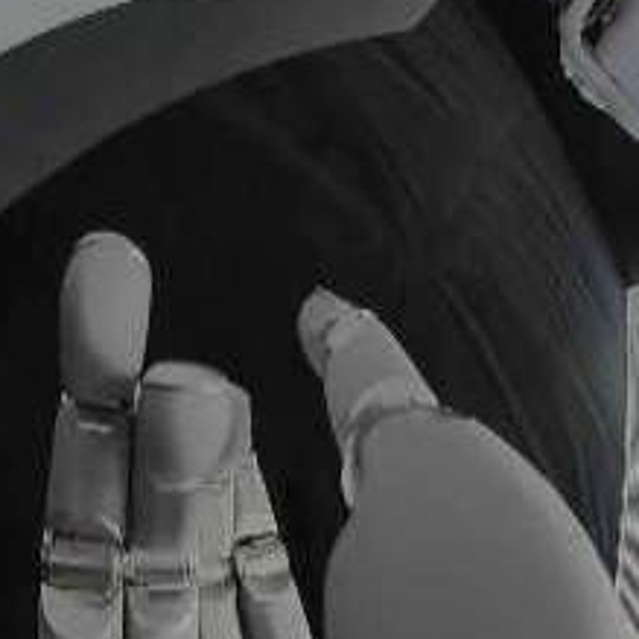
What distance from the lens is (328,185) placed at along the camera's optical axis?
3.029 ft

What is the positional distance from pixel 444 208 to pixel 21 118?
115.8cm

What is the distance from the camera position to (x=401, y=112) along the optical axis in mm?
1232

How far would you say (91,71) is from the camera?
23.4 centimetres

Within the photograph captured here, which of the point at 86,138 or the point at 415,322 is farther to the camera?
the point at 415,322

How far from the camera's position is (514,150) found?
1769 mm

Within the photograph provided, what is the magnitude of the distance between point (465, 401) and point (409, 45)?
1.142 meters

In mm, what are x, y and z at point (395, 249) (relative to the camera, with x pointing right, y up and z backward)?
(188, 145, -995)

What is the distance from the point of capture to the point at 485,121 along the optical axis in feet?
5.420

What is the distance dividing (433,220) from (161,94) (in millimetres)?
942

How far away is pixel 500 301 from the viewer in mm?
1252

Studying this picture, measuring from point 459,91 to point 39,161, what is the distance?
1693mm

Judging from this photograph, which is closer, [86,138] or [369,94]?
[86,138]

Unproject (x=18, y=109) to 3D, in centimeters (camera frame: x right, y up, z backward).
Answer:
(-17.8, 11.7, -19.9)

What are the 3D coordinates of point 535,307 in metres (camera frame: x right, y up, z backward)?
(0.824, 0.076, -1.409)

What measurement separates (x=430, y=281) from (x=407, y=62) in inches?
30.17

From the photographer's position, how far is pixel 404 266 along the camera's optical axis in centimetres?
99.8

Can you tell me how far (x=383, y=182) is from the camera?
41.55 inches

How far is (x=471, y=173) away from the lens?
1393 mm

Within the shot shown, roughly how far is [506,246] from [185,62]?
134.1 centimetres
